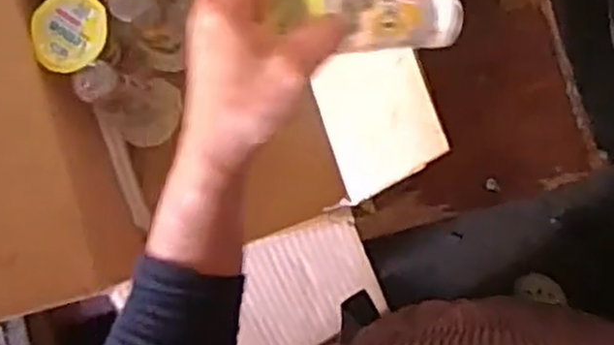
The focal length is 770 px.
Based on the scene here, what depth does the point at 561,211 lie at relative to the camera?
1.38 meters

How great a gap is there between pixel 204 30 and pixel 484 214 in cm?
106.7

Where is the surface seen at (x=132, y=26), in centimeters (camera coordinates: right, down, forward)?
(-16.0, -13.5, 74.2)

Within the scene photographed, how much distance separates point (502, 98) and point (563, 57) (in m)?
0.07

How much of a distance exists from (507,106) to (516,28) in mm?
80

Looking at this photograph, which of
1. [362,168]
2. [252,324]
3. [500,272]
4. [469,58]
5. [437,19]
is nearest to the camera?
[437,19]

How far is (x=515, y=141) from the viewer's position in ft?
2.48

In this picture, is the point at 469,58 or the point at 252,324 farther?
the point at 469,58

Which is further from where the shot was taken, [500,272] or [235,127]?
[500,272]

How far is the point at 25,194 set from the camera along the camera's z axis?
687mm

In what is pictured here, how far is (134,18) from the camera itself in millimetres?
740

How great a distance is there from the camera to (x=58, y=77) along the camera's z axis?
2.418 ft

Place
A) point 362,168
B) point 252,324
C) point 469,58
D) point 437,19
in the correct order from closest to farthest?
1. point 437,19
2. point 362,168
3. point 252,324
4. point 469,58

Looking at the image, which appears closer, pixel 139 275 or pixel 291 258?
pixel 139 275

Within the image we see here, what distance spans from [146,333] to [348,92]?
27.1 cm

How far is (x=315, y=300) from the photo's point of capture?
2.243 feet

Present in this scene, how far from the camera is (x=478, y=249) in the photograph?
1.44 m

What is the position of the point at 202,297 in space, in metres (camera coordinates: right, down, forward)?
(-0.061, 0.074, 0.460)

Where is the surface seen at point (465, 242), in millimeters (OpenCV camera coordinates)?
(304, 135, 1445)

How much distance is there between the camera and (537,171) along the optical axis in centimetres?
75.5

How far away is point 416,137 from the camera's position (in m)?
0.57

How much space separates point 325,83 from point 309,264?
156 mm

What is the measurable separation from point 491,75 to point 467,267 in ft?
2.42
